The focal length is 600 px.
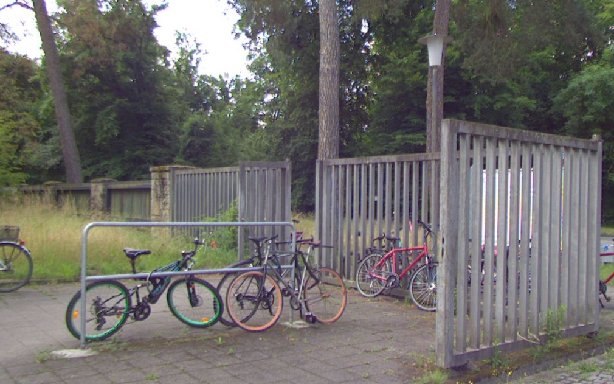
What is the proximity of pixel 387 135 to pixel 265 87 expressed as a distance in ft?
101

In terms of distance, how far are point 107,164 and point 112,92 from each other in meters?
7.58

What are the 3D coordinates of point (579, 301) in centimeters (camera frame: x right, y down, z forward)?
(301, 116, 658)

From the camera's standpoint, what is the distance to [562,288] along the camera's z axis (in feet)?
20.7

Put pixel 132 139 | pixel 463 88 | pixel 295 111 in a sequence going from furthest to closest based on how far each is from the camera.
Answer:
pixel 132 139, pixel 295 111, pixel 463 88

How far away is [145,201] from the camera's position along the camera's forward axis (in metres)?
18.5

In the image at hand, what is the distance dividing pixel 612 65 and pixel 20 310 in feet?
131

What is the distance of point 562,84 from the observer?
146 ft

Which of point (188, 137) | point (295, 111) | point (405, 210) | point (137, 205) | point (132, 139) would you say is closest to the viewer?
point (405, 210)

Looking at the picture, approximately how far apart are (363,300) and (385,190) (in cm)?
183

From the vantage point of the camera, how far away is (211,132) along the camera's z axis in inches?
1813

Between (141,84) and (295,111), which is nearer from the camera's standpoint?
(295,111)

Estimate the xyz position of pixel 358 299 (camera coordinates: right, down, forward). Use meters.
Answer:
(0.78, 1.54, 8.96)

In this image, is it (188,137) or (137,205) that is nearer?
(137,205)

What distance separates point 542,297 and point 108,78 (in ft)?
159

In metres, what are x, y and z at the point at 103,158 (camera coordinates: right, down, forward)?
(-16.26, -2.55, 48.70)

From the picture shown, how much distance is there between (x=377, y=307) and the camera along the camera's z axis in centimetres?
828

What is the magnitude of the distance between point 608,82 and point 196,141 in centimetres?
2807

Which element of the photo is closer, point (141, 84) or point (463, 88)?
point (463, 88)

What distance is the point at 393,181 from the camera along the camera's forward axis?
9495 mm

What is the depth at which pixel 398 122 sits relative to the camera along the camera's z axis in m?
41.3

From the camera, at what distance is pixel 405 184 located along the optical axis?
30.1ft

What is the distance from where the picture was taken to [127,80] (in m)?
56.2
